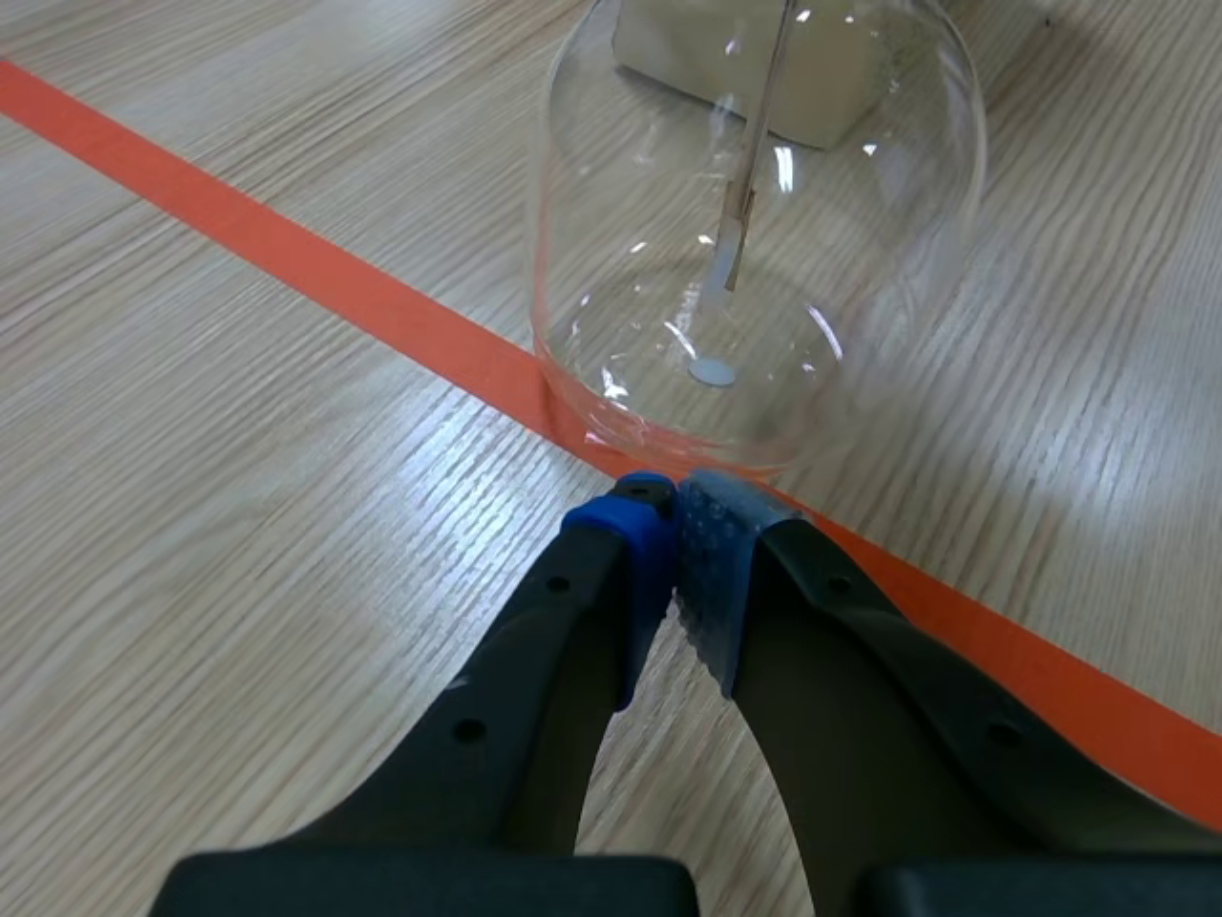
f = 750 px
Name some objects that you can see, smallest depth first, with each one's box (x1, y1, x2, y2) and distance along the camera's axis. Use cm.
1. clear glass cup: [529, 0, 985, 476], 25.0 cm
2. beige block: [613, 0, 886, 149], 25.7 cm

